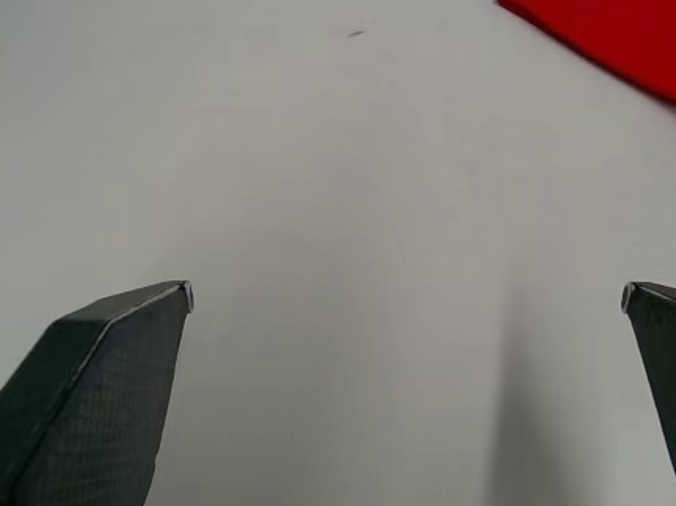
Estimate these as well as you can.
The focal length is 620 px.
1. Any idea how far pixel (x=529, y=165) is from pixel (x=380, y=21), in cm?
7.7cm
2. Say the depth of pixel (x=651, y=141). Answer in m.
0.173m
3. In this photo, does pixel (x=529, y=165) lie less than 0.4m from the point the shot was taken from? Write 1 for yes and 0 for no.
1
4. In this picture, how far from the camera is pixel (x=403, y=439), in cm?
11.5cm
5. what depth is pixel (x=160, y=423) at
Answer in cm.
8.7cm
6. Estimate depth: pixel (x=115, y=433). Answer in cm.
7.3cm
